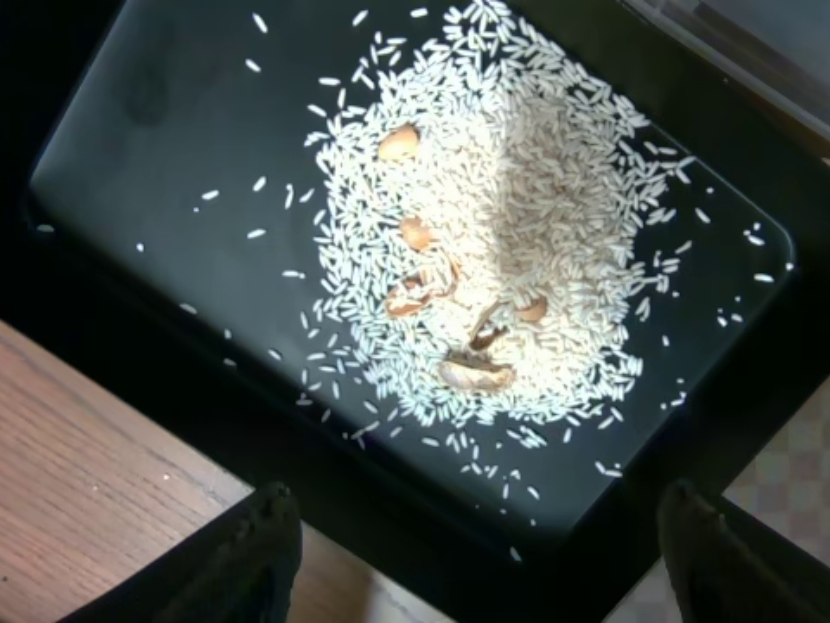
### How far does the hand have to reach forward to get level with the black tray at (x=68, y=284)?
Roughly 11.8 centimeters.

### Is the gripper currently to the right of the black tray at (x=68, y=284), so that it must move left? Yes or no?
Yes.

